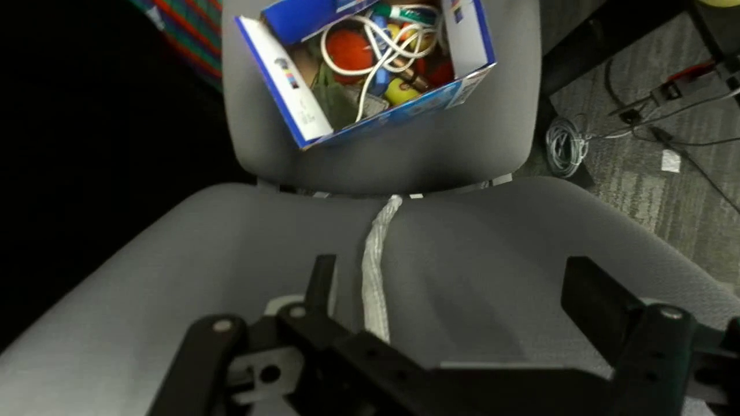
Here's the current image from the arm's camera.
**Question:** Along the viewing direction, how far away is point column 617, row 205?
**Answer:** 1.221 m.

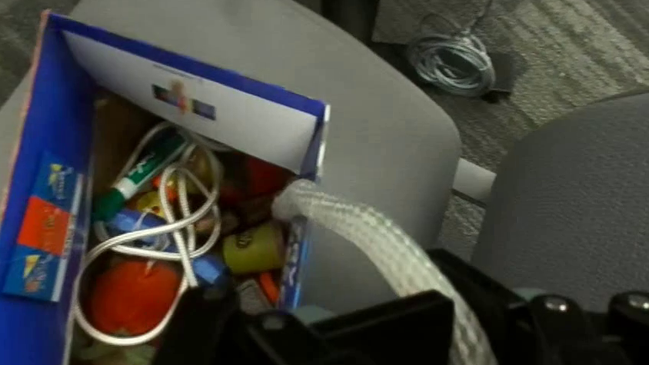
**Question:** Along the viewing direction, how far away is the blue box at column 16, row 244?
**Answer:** 0.308 m.

